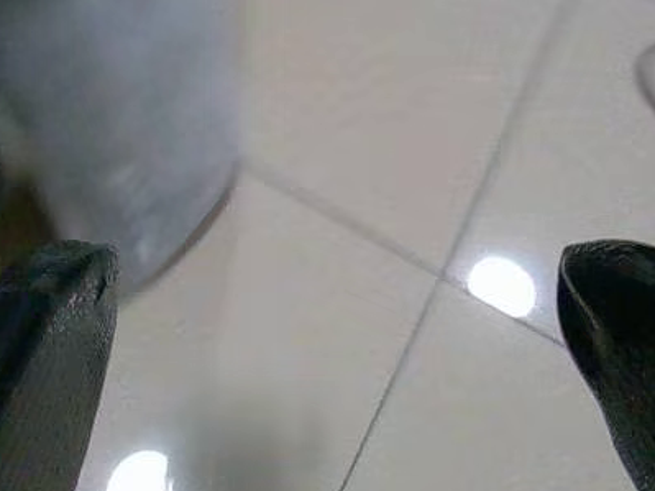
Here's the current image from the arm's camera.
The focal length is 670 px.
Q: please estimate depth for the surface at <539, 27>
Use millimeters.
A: Its depth is about 845 millimeters.
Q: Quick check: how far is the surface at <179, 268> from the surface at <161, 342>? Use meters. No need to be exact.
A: 0.07 meters or so.
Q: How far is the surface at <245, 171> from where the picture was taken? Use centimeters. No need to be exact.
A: It's 70 centimeters away.
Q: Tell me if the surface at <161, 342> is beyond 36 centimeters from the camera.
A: yes
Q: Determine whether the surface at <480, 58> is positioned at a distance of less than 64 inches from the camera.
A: yes
